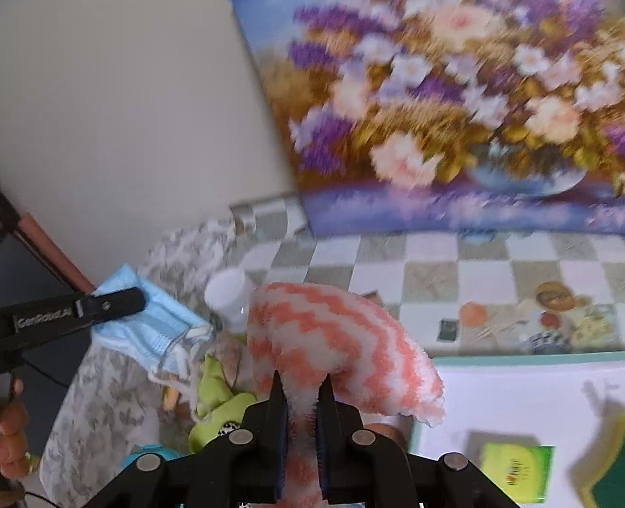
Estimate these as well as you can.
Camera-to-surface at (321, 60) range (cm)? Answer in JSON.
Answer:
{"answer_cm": 31.2}
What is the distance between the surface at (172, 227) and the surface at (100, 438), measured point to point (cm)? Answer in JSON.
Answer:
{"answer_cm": 54.0}
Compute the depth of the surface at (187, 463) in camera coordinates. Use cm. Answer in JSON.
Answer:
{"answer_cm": 6.0}
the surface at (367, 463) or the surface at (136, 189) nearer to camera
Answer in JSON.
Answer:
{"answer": "surface at (367, 463)"}
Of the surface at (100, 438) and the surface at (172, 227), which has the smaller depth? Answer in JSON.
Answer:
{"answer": "surface at (100, 438)"}
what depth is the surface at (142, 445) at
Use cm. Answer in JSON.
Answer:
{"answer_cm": 29.1}
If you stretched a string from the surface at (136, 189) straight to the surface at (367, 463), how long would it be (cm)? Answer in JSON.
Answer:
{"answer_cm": 79.5}
